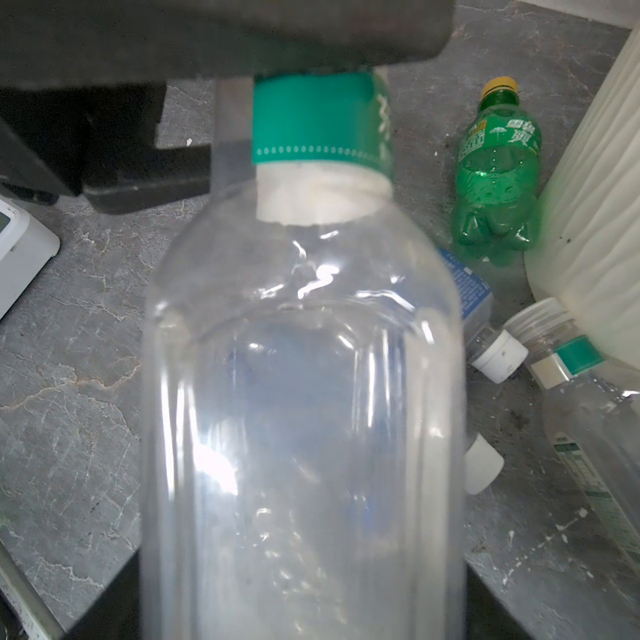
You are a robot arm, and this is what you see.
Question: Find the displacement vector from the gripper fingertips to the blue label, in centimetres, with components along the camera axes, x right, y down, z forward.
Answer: (11.5, -7.0, 14.0)

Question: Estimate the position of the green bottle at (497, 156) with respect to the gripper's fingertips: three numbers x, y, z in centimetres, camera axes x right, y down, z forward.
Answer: (15.1, -16.6, 17.5)

